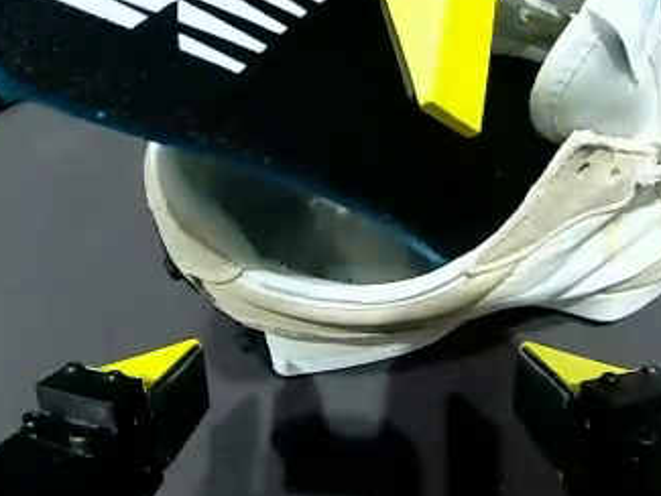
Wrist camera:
Between the surface at (627, 332) and the surface at (580, 409), the nearer to the camera turns out to be the surface at (580, 409).
The depth at the surface at (123, 179) is 10.0 in.
From where the picture was taken, the surface at (649, 157) is about 3.7 in away.
In camera coordinates, the surface at (149, 348) has a depth of 8.3 in.
